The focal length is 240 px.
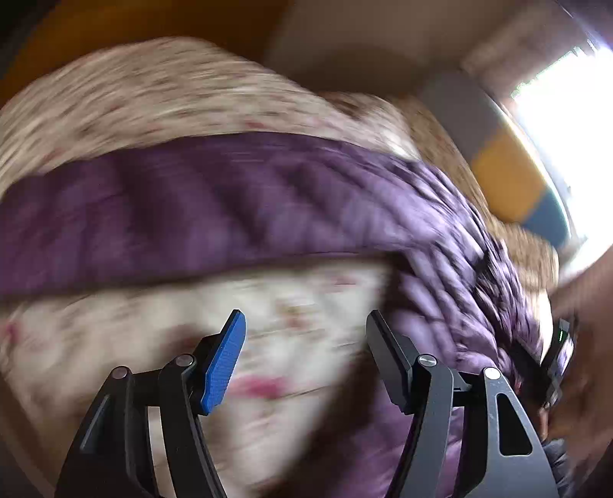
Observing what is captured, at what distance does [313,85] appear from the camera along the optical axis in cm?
114.5

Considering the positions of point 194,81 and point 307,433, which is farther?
point 194,81

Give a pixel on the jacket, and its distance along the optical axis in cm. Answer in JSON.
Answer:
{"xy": [198, 206], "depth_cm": 13.0}

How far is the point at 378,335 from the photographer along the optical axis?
3.61 inches

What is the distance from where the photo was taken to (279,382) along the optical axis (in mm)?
117

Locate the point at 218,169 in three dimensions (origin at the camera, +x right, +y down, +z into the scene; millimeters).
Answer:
(-63, -62, 153)

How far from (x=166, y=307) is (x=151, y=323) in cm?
1.3

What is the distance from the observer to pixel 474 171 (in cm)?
75.2

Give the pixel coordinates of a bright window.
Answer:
[567, 99]

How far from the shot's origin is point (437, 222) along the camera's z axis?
0.784ft

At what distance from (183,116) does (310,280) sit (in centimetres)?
21.9

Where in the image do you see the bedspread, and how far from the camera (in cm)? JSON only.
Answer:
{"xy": [291, 329], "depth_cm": 13.6}

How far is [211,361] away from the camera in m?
0.07

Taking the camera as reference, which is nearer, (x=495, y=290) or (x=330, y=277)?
(x=330, y=277)

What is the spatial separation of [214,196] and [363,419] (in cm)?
17.2

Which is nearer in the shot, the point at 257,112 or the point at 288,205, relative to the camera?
the point at 288,205

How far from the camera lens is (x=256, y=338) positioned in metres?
0.12

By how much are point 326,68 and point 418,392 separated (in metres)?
1.49

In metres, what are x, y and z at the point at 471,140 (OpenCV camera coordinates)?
(0.669, -0.473, 0.700)

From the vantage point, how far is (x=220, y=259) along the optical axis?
4.83 inches
